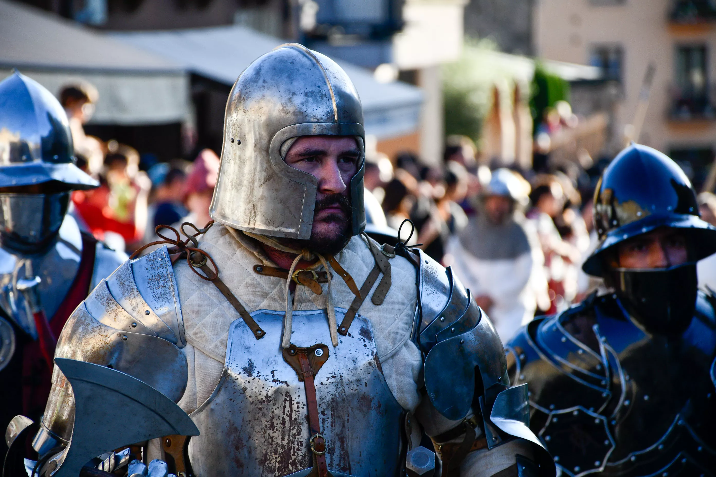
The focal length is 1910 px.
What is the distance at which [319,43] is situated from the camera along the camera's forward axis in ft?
110

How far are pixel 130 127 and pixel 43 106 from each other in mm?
15976

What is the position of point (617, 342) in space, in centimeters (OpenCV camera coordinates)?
(97, 39, 713)

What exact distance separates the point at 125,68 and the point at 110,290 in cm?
1114

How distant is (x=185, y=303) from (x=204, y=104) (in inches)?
821

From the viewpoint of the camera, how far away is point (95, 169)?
12.0m

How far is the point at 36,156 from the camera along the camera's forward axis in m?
7.40

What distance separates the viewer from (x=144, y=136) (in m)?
23.6

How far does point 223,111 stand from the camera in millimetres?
25562

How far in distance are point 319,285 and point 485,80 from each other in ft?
139

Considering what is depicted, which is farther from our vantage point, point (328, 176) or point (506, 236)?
point (506, 236)

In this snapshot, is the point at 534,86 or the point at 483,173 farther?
the point at 534,86

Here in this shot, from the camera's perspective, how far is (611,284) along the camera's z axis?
24.6ft

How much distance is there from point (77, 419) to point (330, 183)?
3.31 feet

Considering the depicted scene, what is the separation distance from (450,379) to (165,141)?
18587 millimetres

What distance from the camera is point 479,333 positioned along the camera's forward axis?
5711 millimetres

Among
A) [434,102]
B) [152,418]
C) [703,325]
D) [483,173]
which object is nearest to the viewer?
[152,418]

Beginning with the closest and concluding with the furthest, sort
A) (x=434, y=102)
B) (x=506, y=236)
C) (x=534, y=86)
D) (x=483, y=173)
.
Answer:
(x=506, y=236) < (x=483, y=173) < (x=434, y=102) < (x=534, y=86)

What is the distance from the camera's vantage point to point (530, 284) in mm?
14500

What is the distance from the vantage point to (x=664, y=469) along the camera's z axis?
6961 millimetres

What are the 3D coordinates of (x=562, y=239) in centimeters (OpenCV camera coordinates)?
(194, 1, 1814)

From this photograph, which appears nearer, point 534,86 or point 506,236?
point 506,236

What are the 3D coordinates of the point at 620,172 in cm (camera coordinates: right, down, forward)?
(102, -26, 739)
